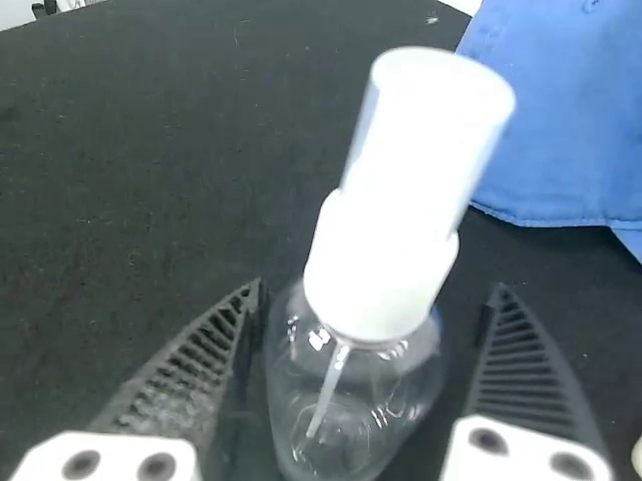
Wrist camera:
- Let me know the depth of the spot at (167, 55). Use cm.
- 32.1 cm or so.
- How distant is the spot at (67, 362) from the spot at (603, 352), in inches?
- 8.3 in or so.
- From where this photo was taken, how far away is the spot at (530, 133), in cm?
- 21.0 cm.
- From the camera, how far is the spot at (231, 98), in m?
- Approximately 0.293 m.
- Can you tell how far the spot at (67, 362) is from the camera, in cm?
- About 17.8 cm.
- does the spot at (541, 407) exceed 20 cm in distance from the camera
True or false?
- false
